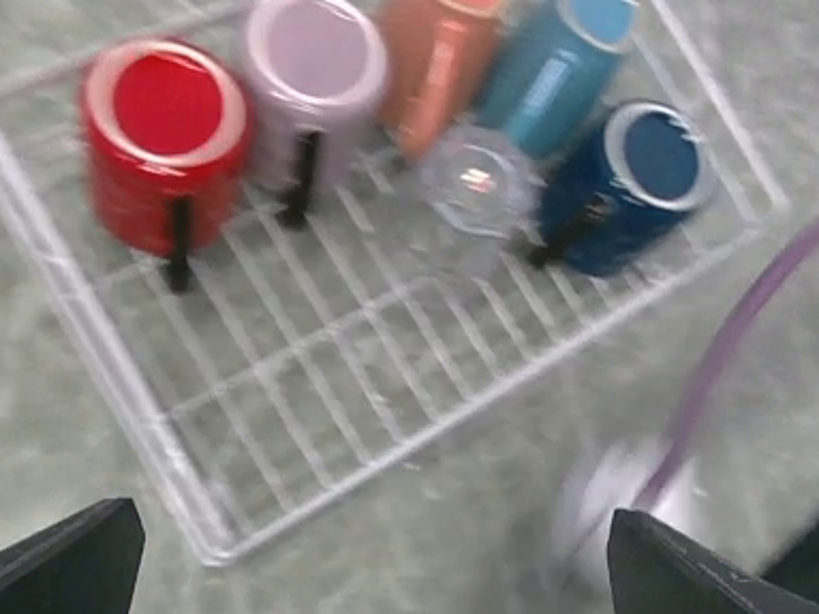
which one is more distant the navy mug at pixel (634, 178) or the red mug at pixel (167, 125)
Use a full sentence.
Of the navy mug at pixel (634, 178) and the red mug at pixel (167, 125), the more distant from the viewpoint is the navy mug.
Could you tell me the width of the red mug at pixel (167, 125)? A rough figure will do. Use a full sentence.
The width across the red mug at pixel (167, 125) works out to 9 cm.
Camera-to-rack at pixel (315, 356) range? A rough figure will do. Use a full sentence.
The photo places the rack at pixel (315, 356) at a depth of 55 cm.
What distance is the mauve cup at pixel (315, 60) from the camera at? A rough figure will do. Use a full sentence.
Relative to the camera, the mauve cup at pixel (315, 60) sits at a depth of 45 cm.
